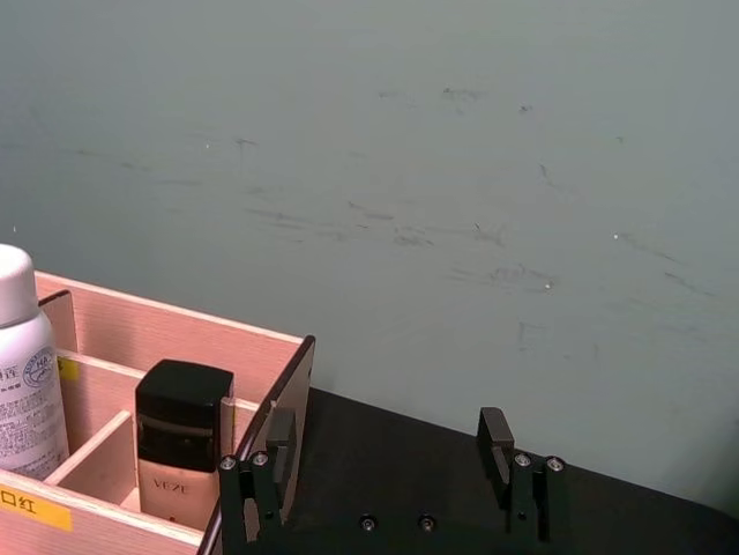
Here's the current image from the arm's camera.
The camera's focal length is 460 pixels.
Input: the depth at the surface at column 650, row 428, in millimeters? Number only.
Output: 394
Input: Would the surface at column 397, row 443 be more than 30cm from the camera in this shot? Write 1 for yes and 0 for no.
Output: 1
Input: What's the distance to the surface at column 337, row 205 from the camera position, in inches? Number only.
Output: 15.6
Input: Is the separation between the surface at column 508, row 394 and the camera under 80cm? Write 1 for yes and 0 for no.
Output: 1
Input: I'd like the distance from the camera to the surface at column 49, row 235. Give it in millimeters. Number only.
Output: 491
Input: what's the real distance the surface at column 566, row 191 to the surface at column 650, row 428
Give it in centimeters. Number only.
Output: 22.5
